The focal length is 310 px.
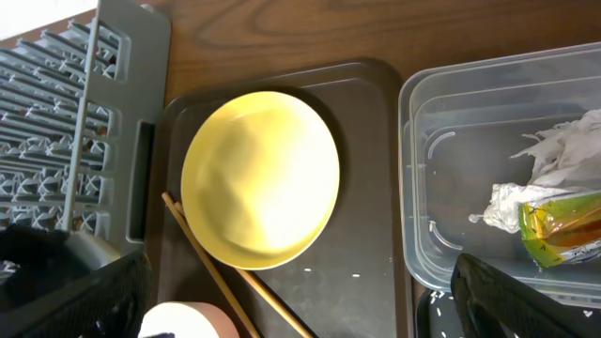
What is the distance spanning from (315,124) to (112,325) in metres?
0.252

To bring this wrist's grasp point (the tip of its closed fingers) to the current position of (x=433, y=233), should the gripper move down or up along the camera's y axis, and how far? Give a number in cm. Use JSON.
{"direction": "down", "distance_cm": 2.1}

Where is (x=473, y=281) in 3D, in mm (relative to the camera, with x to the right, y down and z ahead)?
(49, 32, 84)

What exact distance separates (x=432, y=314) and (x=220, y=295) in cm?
21.2

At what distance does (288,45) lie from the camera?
1.165ft

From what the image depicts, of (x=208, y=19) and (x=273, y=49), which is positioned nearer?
(x=273, y=49)

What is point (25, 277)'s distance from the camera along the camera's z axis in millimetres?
184

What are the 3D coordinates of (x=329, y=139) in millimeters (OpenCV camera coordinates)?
(30, -27, 296)

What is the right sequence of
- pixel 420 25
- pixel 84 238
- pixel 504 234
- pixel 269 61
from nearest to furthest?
pixel 84 238 → pixel 504 234 → pixel 420 25 → pixel 269 61

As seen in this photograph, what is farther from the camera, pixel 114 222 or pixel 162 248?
pixel 162 248

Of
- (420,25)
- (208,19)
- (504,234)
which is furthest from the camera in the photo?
(208,19)

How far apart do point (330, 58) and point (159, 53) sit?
0.243 meters

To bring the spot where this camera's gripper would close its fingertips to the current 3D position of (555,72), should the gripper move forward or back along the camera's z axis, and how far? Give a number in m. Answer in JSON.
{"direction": "forward", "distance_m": 0.084}

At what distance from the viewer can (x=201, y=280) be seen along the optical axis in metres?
0.341

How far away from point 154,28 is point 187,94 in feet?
0.350

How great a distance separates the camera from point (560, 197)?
0.212m

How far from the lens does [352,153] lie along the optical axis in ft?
0.990

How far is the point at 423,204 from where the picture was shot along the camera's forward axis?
0.867 feet

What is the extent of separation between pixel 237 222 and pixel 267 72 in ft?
0.582

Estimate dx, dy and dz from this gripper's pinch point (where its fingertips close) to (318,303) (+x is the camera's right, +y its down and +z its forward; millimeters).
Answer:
(20, 95, 194)

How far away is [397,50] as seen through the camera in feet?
1.000

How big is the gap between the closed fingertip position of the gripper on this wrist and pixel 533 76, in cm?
19.1

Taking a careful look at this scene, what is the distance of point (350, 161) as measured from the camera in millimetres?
301

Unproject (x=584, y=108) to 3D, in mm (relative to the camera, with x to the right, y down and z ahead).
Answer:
(221, -46, 232)

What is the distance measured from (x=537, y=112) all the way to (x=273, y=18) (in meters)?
0.291

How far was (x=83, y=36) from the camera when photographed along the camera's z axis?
0.415 m

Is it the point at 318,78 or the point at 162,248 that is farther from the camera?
the point at 162,248
